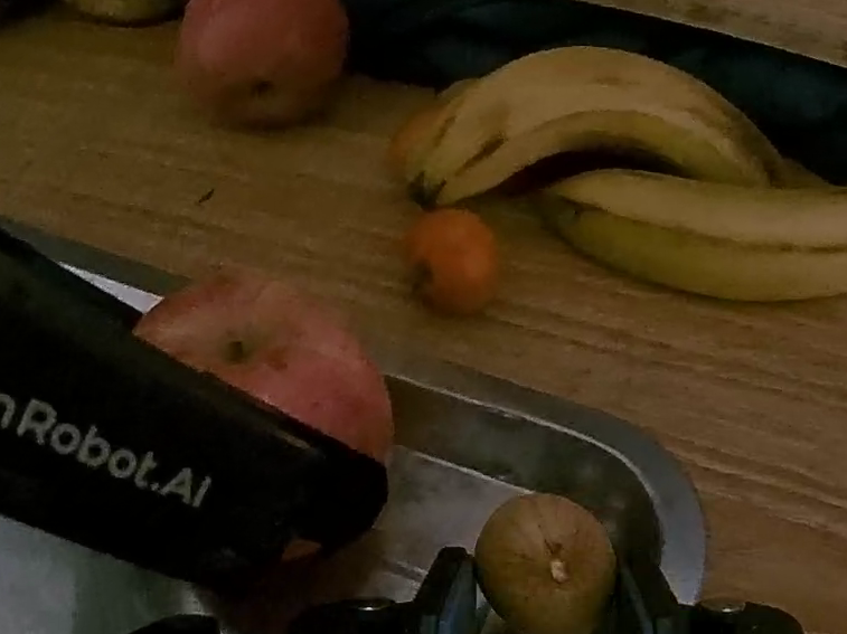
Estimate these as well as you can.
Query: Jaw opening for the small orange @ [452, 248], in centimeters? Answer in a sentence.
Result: To fit around the small orange @ [452, 248], the fingers should spread 2.5cm.
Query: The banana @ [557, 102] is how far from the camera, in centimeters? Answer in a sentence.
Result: The banana @ [557, 102] appears at a camera distance of 24.3cm.
